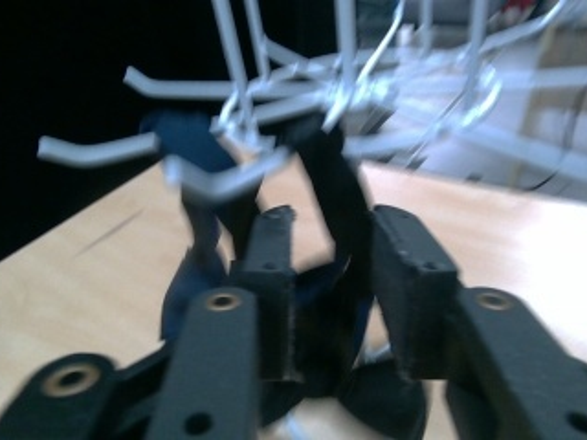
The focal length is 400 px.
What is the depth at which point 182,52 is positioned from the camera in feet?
4.222

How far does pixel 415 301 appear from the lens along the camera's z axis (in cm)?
7.6

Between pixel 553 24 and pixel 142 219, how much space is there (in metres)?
1.271

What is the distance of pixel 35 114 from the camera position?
944 millimetres

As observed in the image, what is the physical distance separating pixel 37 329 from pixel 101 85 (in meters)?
0.903

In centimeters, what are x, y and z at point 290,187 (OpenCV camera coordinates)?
(-0.3, -3.8, 47.8)

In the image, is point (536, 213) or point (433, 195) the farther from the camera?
point (433, 195)

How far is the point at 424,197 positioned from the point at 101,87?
0.973 m

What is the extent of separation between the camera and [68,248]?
43.5 centimetres

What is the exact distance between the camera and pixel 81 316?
0.353 metres

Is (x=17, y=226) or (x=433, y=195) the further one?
(x=17, y=226)

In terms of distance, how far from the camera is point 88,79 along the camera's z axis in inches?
40.88

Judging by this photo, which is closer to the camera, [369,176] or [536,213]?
[536,213]

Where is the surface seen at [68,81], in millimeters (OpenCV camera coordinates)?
(-556, -344, 993)

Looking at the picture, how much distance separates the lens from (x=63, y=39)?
3.158ft

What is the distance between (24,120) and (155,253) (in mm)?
753

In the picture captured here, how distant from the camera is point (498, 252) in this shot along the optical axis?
0.354m
